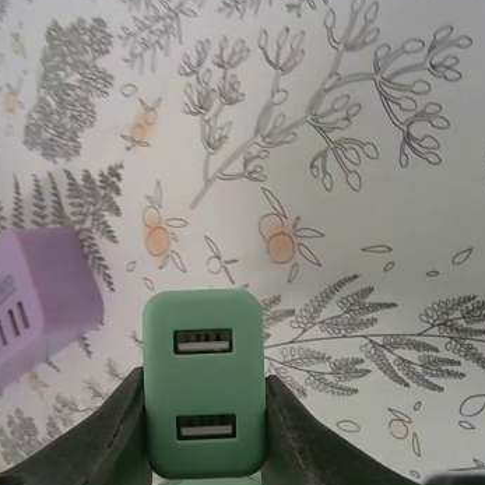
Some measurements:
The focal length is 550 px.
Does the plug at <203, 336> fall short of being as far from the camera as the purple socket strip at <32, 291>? yes
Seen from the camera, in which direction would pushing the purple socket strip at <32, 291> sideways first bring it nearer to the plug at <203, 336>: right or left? right
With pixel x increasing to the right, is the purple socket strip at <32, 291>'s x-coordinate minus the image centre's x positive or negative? negative
